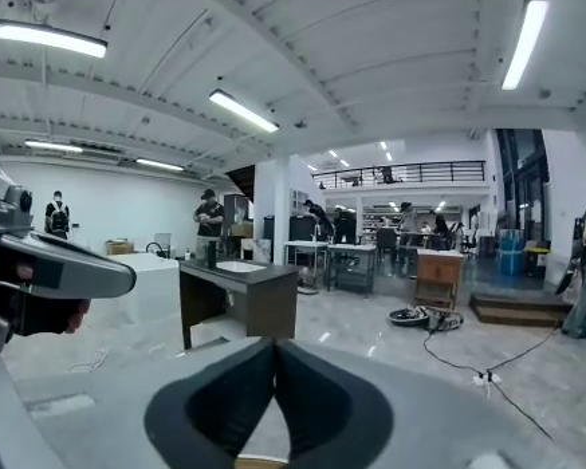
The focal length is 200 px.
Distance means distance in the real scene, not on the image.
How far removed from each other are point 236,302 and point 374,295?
261.6 cm

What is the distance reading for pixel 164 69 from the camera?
1718 millimetres

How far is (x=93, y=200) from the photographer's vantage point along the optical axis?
3.564 m

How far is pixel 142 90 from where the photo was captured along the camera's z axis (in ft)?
6.469

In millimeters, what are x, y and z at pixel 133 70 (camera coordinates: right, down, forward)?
(-1861, -2010, 1597)

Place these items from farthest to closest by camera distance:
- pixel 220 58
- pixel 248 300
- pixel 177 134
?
1. pixel 177 134
2. pixel 220 58
3. pixel 248 300

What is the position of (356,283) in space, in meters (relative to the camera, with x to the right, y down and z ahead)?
(1.087, 0.833, 3.385)

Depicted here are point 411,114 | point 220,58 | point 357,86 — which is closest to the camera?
point 220,58

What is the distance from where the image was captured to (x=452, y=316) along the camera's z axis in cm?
198.9

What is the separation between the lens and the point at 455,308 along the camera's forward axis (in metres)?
2.440

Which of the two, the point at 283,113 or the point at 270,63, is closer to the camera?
the point at 270,63

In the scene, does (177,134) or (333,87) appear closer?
(333,87)

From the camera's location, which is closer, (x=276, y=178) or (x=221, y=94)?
(x=221, y=94)

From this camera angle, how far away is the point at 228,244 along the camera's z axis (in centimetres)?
492.3

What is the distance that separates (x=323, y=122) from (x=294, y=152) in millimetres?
995

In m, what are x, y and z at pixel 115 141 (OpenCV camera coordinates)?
(-3.472, -1.893, 2.956)

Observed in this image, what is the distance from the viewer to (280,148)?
417.4cm

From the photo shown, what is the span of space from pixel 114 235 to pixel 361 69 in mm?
6058

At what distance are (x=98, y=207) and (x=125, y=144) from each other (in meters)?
1.903

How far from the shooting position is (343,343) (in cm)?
173.6

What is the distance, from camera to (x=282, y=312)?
4.075 ft

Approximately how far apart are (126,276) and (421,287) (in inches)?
139.45

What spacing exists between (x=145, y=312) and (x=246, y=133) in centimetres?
348.9
